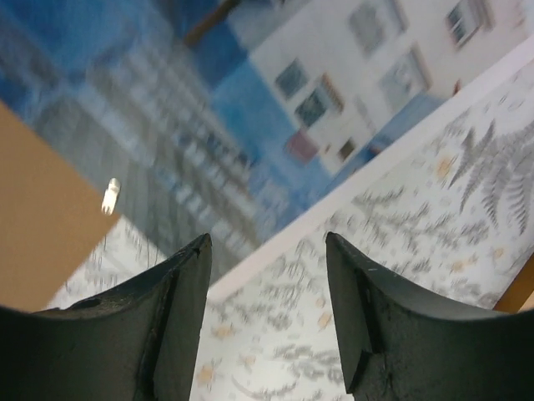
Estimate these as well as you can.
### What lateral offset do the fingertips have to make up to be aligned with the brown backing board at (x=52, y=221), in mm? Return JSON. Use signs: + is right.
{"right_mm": -148}

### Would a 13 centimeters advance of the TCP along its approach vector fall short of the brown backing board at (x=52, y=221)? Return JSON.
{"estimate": false}

